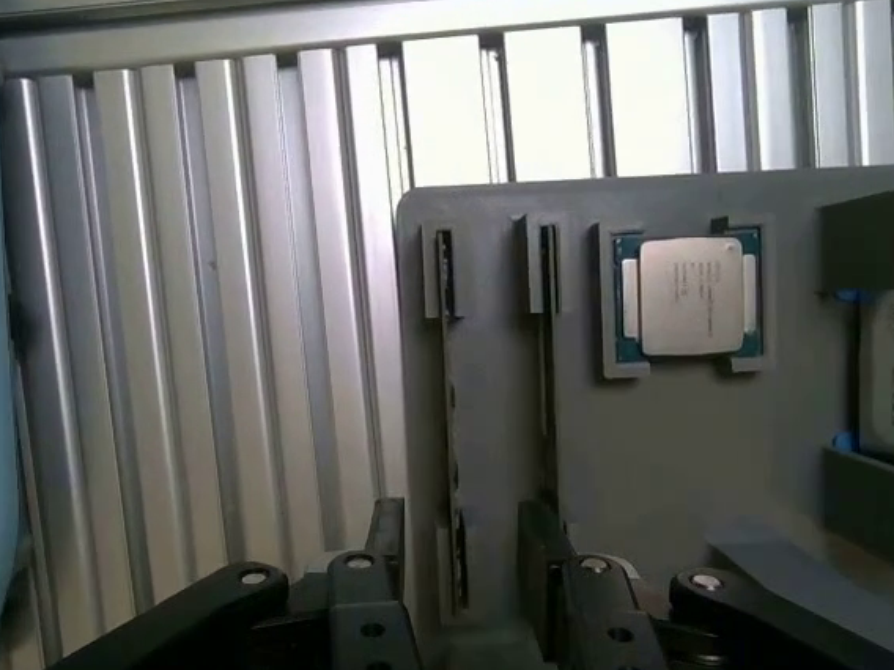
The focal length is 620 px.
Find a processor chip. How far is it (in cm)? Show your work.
Location: (691, 305)
Edge pixels: (694, 238), (694, 354)
Size in pixels = 354 - 238 = 116 px
True size ≈ 4.2 cm
Distance = focal length · true size / size in pixels = 620 · 4.2 / 116 = 22.4 cm
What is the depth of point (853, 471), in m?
0.224
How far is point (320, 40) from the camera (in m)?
0.242
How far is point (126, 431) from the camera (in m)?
0.250
